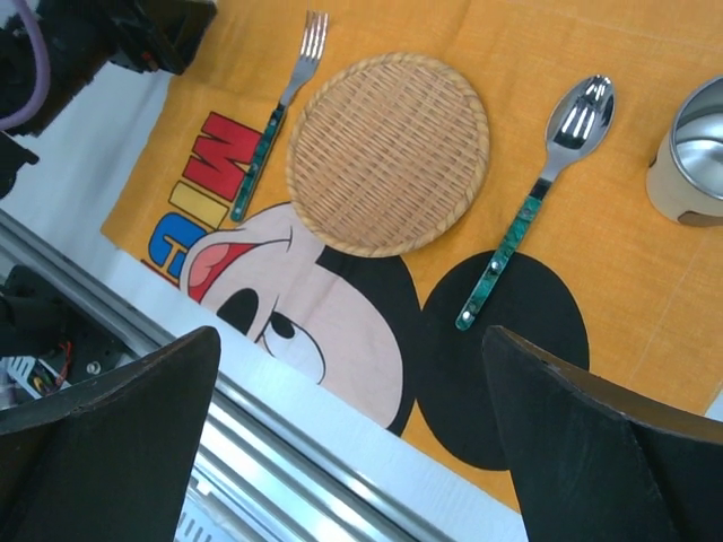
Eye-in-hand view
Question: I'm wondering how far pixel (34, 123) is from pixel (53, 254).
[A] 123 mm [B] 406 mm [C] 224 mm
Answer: [C] 224 mm

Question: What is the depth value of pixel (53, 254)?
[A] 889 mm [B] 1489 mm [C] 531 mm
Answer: [C] 531 mm

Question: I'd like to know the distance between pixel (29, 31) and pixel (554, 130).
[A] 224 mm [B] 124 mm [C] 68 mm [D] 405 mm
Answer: [D] 405 mm

